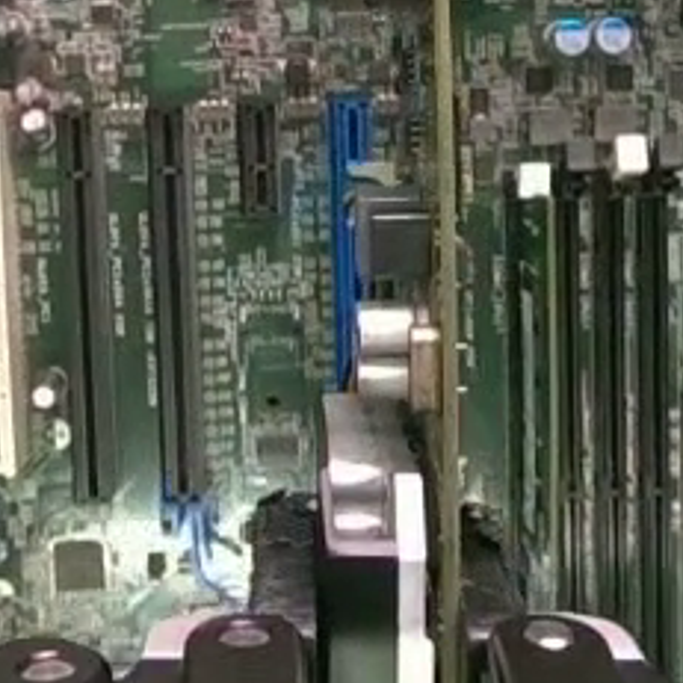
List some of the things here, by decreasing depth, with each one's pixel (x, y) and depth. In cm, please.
- black memory slot: [569, 424], 26.9 cm
- black memory slot: [175, 338], 26.7 cm
- black memory slot: [90, 359], 26.6 cm
- black memory slot: [648, 208], 26.5 cm
- black memory slot: [607, 211], 26.4 cm
- blue expansion slot: [347, 113], 26.0 cm

